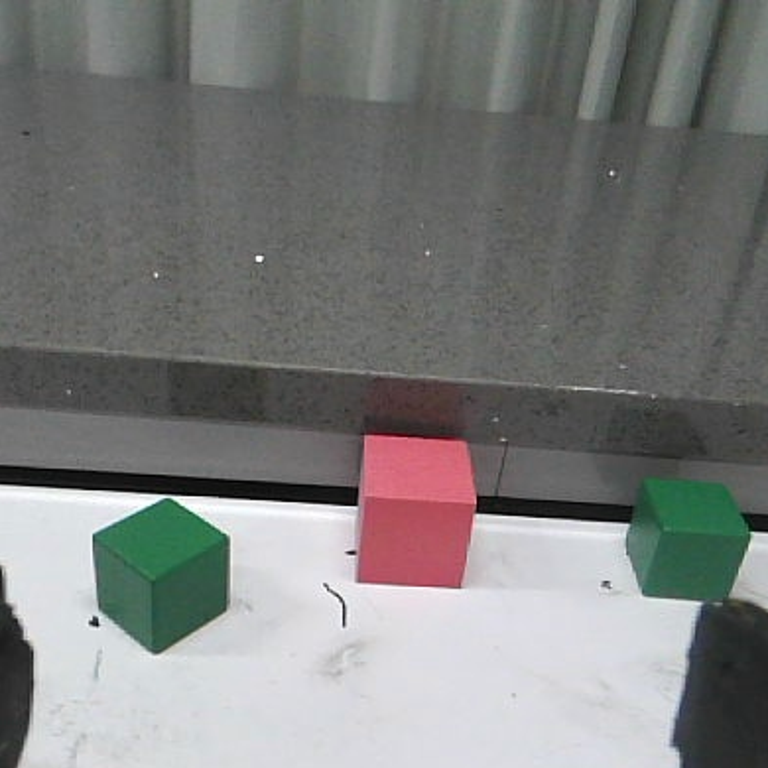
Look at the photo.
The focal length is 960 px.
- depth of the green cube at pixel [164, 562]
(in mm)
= 457
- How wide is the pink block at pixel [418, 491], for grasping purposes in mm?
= 61
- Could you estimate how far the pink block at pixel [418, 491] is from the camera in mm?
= 504
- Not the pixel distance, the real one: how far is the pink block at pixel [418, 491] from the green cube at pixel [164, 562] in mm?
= 134
